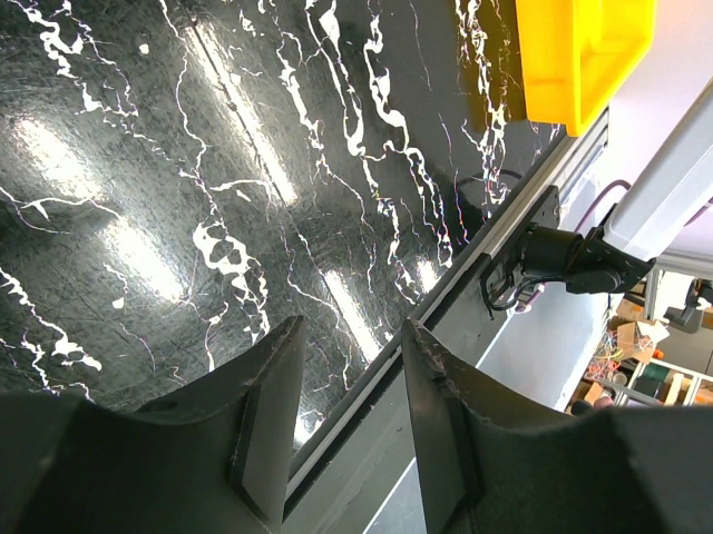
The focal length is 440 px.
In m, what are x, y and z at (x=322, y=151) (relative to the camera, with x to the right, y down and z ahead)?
(-0.024, -0.081, 0.296)

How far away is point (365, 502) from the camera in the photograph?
43.4 centimetres

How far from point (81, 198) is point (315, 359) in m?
0.198

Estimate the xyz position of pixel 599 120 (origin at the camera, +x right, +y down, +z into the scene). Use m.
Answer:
(0.376, -0.235, 0.670)

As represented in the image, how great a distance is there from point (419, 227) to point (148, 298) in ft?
0.792

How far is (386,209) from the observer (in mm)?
357

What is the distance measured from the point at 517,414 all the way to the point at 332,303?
0.273 meters

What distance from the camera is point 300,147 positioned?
0.282 metres

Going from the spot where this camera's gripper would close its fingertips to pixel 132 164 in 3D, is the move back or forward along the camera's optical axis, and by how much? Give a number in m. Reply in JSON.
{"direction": "forward", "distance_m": 0.063}

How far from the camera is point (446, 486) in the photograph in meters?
0.073

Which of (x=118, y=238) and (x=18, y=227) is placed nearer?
(x=18, y=227)

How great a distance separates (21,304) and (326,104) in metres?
0.205

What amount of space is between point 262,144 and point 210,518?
23.1cm

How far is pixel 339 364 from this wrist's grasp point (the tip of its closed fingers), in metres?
0.221

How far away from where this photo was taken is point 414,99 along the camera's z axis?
0.351 metres

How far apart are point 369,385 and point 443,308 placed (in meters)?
0.122

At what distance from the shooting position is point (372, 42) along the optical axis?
12.00 inches

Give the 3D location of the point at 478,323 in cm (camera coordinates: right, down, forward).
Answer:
(14.5, 6.3, 52.2)

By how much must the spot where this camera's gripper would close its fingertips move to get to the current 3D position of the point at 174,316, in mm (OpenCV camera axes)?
(-103, 7, 98)

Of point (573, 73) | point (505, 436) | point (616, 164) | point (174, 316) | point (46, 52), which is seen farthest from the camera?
point (616, 164)

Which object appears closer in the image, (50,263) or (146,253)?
(50,263)

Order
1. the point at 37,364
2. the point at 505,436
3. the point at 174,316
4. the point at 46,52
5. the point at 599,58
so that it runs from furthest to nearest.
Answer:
1. the point at 599,58
2. the point at 174,316
3. the point at 37,364
4. the point at 46,52
5. the point at 505,436

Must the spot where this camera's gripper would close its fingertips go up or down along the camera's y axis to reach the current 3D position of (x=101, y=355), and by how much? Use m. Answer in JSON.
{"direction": "down", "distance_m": 0.025}

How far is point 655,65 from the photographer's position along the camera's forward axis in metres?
0.608

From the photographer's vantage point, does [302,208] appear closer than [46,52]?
No

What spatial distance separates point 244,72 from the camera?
9.56 inches

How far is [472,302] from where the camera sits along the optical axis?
0.498m
